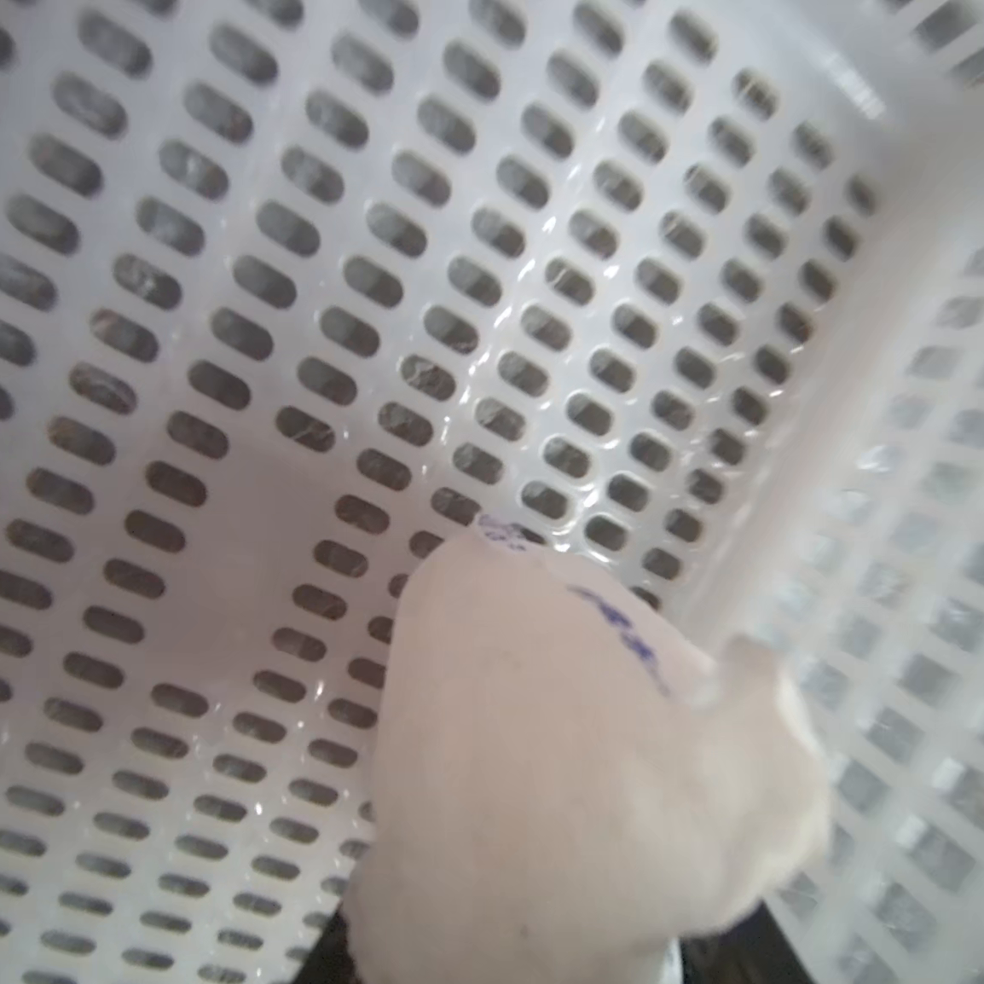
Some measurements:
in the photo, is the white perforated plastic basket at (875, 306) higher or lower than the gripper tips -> Higher.
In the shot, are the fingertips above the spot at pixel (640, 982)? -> Yes.
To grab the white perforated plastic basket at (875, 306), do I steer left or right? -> Right.
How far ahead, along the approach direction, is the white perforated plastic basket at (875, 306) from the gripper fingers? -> 69 millimeters.
